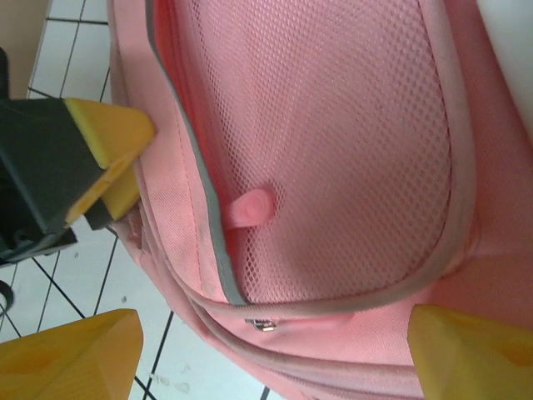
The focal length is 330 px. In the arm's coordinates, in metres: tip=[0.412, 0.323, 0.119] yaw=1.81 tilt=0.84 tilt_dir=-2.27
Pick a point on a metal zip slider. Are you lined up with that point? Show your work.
Metal zip slider: at (263, 325)
Where the gripper would land, going straight down: (296, 318)
Gap right in the picture ≈ -0.019 m
Gap up in the picture ≈ -0.005 m
Picture right, in the arm's axes = (cos(yaw), sin(yaw)) = (cos(1.81), sin(1.81)) = (-0.237, 0.972)
Picture up, in the arm's axes = (-sin(yaw), cos(yaw)) = (-0.972, -0.237)
Move = gap right · picture right + gap up · picture up = -0.019 · (-0.237, 0.972) + (-0.005) · (-0.972, -0.237) = (0.009, -0.017) m
Target = tip + move = (0.412, 0.323) + (0.009, -0.017) = (0.421, 0.306) m
Distance to move = √(0.009² + (-0.017)²) = 0.019 m
Lined up (within 0.02 m)? 0.019 < 0.02, so yes
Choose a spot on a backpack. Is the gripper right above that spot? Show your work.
Backpack: at (336, 168)
Where the gripper would land, going straight down: (296, 318)
Gap right in the picture ≈ 0.017 m
Gap up in the picture ≈ 0.045 m
Picture right, in the arm's axes = (cos(yaw), sin(yaw)) = (cos(1.81), sin(1.81)) = (-0.237, 0.972)
Picture up, in the arm's axes = (-sin(yaw), cos(yaw)) = (-0.972, -0.237)
Move = gap right · picture right + gap up · picture up = 0.017 · (-0.237, 0.972) + 0.045 · (-0.972, -0.237) = (-0.048, 0.006) m
Target = tip + move = (0.412, 0.323) + (-0.048, 0.006) = (0.364, 0.329) m
Distance to move = √((-0.048)² + 0.006²) = 0.048 m
Lined up (within 0.02 m)? 0.048 ≥ 0.02, so no
